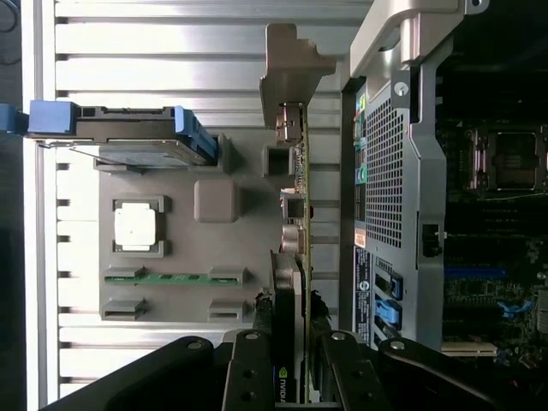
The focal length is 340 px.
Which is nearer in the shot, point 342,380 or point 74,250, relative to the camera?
point 342,380

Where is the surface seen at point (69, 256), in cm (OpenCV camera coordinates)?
(-22.6, 5.2, 37.1)

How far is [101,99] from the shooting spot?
0.37 meters

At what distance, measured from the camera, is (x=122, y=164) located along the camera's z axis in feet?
1.06

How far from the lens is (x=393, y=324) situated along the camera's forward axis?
234 millimetres

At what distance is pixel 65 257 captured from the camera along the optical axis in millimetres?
371

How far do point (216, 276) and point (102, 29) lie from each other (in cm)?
29.7

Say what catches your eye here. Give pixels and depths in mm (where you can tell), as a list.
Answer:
- processor chip (135, 225): 346 mm
- hard drive (119, 137): 213 mm
- memory stick (176, 276): 351 mm
- open computer case (389, 170): 253 mm
- gpu (302, 192)
- grey holder tray (218, 252): 365 mm

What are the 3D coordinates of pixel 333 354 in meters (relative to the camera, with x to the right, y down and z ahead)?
(0.017, 0.041, 0.095)

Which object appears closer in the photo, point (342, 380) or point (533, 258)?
point (342, 380)

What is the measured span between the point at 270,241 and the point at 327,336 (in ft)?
0.85

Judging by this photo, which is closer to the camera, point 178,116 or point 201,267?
point 178,116

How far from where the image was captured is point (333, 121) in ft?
1.21

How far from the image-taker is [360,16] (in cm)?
36.4

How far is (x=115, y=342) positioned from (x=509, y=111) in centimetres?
49.2

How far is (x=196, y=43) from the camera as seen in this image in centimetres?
36.5

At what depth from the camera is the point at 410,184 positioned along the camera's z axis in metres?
0.21

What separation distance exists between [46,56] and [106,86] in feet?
0.24
